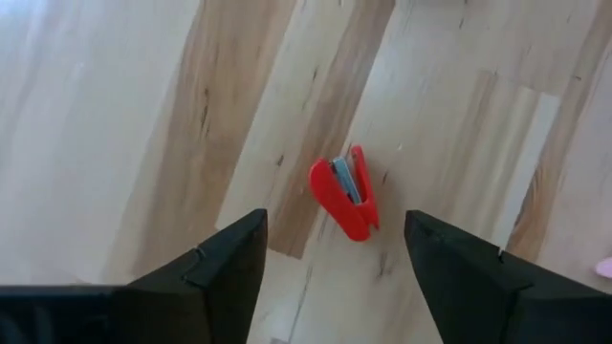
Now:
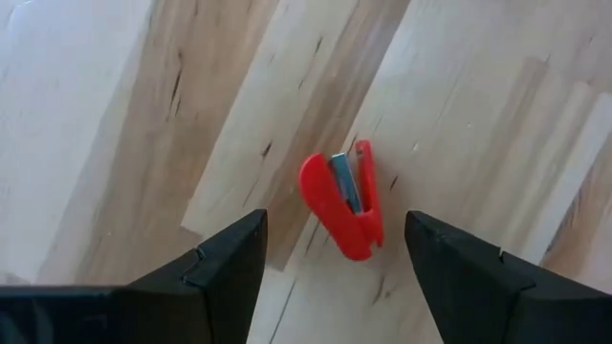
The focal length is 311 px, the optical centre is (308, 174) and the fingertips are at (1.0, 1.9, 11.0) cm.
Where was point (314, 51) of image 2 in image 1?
[312, 79]
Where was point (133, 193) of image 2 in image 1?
[175, 203]
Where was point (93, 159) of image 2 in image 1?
[141, 178]
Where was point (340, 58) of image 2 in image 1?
[333, 82]
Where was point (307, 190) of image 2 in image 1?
[315, 189]
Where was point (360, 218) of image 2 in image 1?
[359, 207]
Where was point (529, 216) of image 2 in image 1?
[496, 201]
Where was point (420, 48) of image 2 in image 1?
[395, 68]
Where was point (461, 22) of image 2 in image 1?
[426, 46]
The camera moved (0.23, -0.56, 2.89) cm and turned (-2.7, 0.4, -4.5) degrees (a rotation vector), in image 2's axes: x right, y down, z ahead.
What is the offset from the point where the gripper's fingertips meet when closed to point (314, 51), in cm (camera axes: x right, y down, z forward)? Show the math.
In image 1: (312, 79)
Lens distortion: small
Corrected for the turn = (312, 79) rotated by (2.7, -0.4, 4.5) degrees = (318, 63)
Shift in y = 63 - 51 = 12 px
Pixels from centre = 63 - 174 = -111 px
Depth = (focal length * move down - pixels from centre * move ahead) / shift = (311 * (-0.56) - (-111) * 2.89) / 12 = (-174.16 - (-320.79)) / 12 = 146.63 / 12 = 12.2 cm
Right of the camera = (x - centre x) * depth / focal length = (314 - 308) * 12.2 / 311 = 0.2 cm
Down from the camera = (y - centre y) * depth / focal length = (51 - 174) * 12.2 / 311 = -4.8 cm
From the fingertips = (right, down, depth) - fingertips = (0.2, -4.8, 12.2) - (1.0, 1.9, 11.0) = (-0.8, -6.7, 1.2) cm
Is that point where the fingertips would close? no
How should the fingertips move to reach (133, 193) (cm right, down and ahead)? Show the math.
In image 1: (175, 203)
Lens distortion: small
Corrected for the turn = (175, 203) rotated by (2.7, -0.4, 4.5) degrees = (171, 178)
Shift in x = 171 - 133 = 38 px
Pixels from centre = 171 - 308 = -137 px
Depth = (focal length * move right - pixels from centre * move ahead) / shift = (311 * 0.23 - (-137) * 2.89) / 38 = (71.53 - (-395.93)) / 38 = 467.46 / 38 = 12.3 cm
Right of the camera = (x - centre x) * depth / focal length = (133 - 308) * 12.3 / 311 = -6.9 cm
Down from the camera = (y - centre y) * depth / focal length = (193 - 174) * 12.3 / 311 = 0.8 cm
From the fingertips = (right, down, depth) - fingertips = (-6.9, 0.8, 12.3) - (1.0, 1.9, 11.0) = (-7.9, -1.1, 1.3) cm
Is that point where the fingertips would close? no
